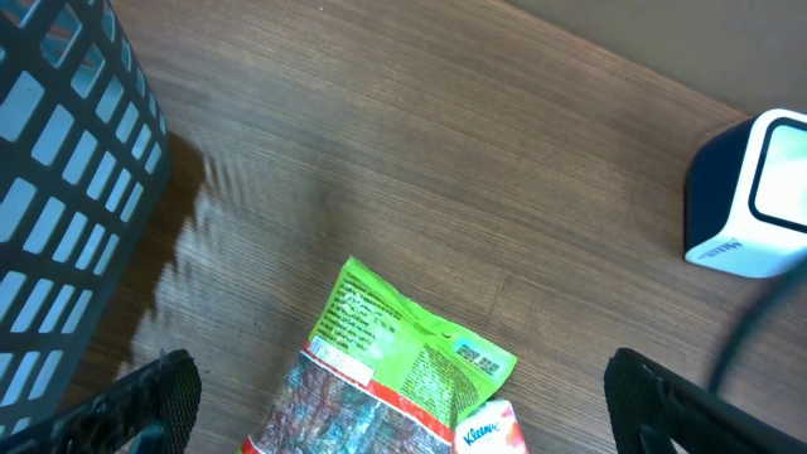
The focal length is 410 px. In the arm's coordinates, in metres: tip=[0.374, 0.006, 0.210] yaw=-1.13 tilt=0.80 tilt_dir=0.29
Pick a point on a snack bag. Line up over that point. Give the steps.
Snack bag: at (394, 373)
Going straight down, the gripper lands at: (360, 370)
Error right in the picture ≈ 0.022 m
Error up in the picture ≈ -0.003 m
Picture right, in the arm's axes = (cos(yaw), sin(yaw)) = (cos(-1.13), sin(-1.13)) = (0.427, -0.904)
Picture up, in the arm's axes = (-sin(yaw), cos(yaw)) = (0.904, 0.427)
Move = error right × picture right + error up × picture up = 0.022 × (0.427, -0.904) + (-0.003) × (0.904, 0.427) = (0.007, -0.021) m
Target = tip + move = (0.374, 0.006) + (0.007, -0.021) = (0.381, -0.015) m
Length of the move = √(0.007² + (-0.021)²) = 0.022 m
Lined up before the move (within 0.02 m)? 0.022 ≥ 0.02, so no
